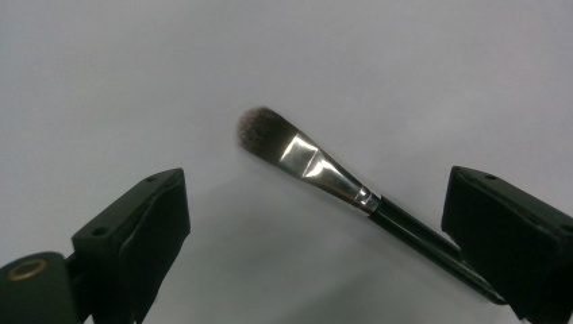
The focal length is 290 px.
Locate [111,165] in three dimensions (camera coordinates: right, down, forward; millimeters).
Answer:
(-80, 1, 133)

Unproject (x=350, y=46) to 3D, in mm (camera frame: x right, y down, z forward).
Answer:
(30, -54, 137)

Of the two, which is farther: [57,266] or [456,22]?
[456,22]

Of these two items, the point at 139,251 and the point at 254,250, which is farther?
the point at 254,250

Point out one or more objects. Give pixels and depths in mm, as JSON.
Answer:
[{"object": "flat makeup brush", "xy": [325, 177], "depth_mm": 131}]

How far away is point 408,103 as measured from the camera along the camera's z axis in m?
0.138

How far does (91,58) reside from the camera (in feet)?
0.437

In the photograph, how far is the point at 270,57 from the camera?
0.136 metres

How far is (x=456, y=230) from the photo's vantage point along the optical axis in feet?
0.291

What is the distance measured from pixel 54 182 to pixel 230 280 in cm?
9.1

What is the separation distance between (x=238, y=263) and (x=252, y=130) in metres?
0.062

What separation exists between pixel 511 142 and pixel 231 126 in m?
0.133

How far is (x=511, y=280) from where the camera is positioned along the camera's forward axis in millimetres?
70

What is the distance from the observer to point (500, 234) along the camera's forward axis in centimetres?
7.3

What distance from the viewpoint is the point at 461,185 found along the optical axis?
3.35 inches

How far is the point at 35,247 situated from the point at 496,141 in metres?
0.220

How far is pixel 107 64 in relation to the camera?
0.134m
